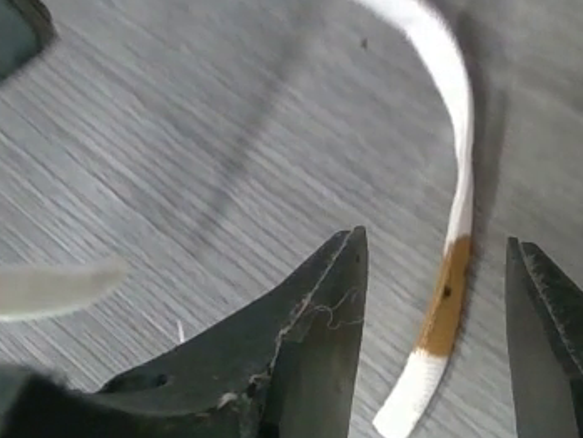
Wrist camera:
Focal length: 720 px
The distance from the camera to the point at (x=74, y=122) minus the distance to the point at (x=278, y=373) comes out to 16.9cm.
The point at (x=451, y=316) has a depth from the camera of 18.2cm.
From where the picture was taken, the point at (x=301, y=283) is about 11.8cm away.
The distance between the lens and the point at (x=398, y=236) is 19.1cm.
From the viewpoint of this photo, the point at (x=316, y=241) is 20.5cm away.
